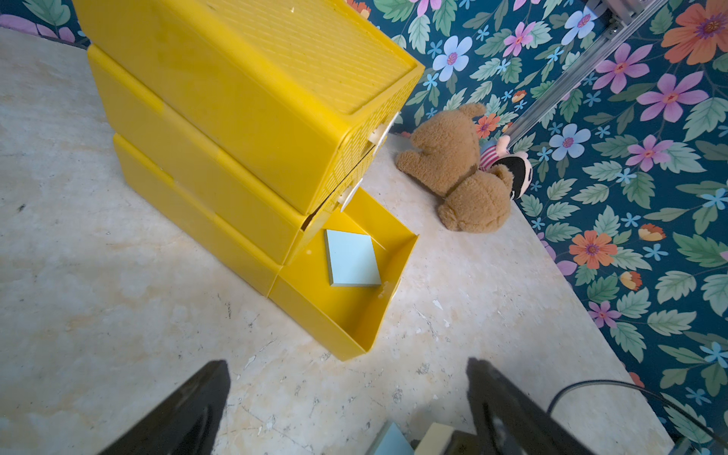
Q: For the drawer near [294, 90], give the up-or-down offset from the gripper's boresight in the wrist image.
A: Up: 3.5 inches.
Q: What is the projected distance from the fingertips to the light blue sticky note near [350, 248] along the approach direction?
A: Around 10.0 inches.
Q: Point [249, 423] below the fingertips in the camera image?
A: Yes.
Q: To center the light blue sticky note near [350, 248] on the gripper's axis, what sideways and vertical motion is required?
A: Left: 0.1 inches, down: 4.0 inches.
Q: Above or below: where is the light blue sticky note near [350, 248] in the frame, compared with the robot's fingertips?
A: Above.
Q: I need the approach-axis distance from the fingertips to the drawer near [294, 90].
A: Around 3.7 inches.
